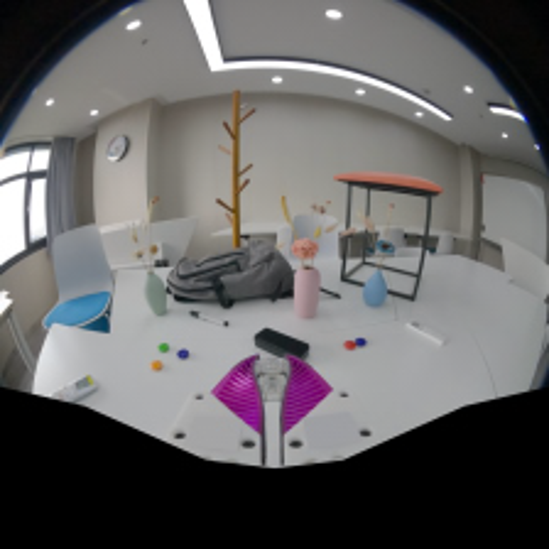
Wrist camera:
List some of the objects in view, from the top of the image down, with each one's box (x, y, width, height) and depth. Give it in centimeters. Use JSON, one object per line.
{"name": "wooden coat rack", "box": [216, 91, 39, 157], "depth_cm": 121.3}
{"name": "round wall clock", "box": [105, 135, 25, 27], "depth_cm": 171.2}
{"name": "black metal frame stool", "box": [333, 172, 111, 129], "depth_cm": 68.6}
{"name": "blue and white chair", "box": [277, 213, 61, 49], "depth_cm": 174.8}
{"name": "gray backpack", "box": [167, 240, 127, 69], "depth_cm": 72.8}
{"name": "pink vase", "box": [294, 267, 27, 52], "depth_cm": 60.4}
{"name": "blue vase", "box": [363, 270, 24, 36], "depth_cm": 66.9}
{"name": "green vase", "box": [145, 272, 22, 44], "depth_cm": 61.0}
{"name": "white remote control", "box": [407, 321, 39, 25], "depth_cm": 52.5}
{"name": "black case", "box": [255, 328, 54, 30], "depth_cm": 47.6}

